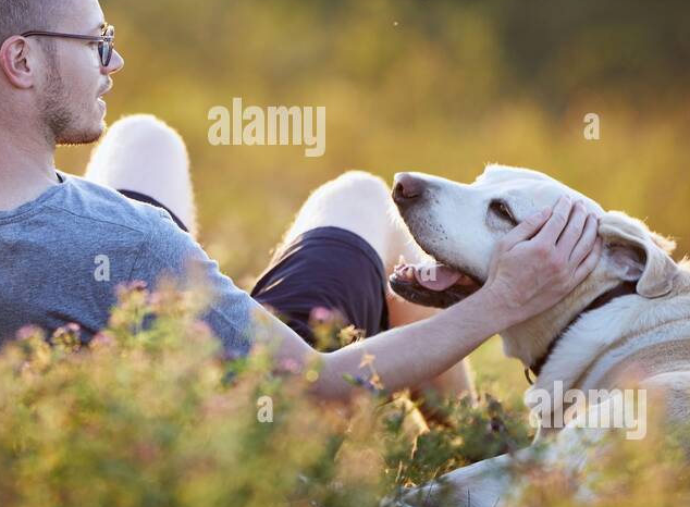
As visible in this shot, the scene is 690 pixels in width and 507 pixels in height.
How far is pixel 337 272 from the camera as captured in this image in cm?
405

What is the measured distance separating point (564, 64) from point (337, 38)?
2582 mm

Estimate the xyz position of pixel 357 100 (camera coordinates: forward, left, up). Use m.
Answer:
(12.10, -0.11, 1.35)

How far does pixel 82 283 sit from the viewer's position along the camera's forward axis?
3.37 meters

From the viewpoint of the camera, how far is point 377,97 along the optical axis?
1238 cm

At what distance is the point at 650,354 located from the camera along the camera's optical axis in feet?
12.5

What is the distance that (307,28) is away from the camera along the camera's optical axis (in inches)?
578

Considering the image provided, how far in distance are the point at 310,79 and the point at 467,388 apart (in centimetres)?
893

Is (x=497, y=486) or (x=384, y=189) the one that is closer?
(x=497, y=486)

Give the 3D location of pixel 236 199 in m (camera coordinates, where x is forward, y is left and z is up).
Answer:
(8.80, 0.70, 0.35)

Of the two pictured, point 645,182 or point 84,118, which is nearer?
point 84,118

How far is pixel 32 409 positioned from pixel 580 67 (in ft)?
40.2

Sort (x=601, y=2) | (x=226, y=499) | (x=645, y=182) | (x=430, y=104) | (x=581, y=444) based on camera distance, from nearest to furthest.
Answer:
(x=226, y=499), (x=581, y=444), (x=645, y=182), (x=430, y=104), (x=601, y=2)

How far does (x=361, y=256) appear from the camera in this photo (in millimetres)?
4173

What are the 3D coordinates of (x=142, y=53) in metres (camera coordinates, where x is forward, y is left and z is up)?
(12.79, 1.92, 1.89)

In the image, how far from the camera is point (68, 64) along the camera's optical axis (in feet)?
11.3

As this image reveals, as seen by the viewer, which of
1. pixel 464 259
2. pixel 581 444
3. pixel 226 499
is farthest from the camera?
pixel 464 259

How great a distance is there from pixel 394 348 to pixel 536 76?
39.9 feet

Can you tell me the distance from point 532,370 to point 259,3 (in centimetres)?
1170

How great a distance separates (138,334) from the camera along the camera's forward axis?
9.48ft

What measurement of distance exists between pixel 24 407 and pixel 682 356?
1.80 metres

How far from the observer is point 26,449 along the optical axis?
2.83 metres

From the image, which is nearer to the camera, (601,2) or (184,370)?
(184,370)
